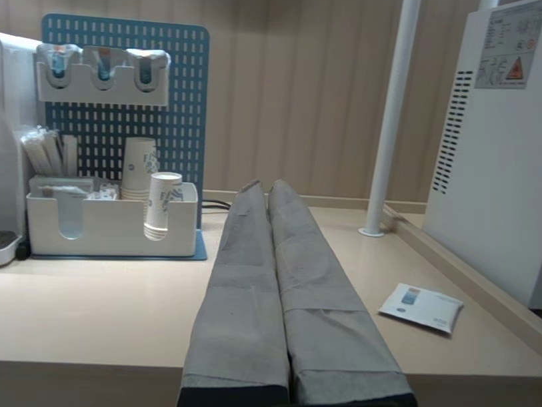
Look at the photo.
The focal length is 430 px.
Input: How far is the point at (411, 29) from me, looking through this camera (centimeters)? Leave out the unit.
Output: 88.4
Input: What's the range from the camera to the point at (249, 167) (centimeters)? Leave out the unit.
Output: 113.8
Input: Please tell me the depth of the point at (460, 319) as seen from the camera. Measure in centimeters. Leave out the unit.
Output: 65.7
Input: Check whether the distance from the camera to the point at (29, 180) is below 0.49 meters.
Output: no
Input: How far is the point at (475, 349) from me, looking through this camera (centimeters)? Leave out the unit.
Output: 58.0
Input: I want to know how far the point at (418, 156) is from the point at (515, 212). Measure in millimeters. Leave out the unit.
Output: 496
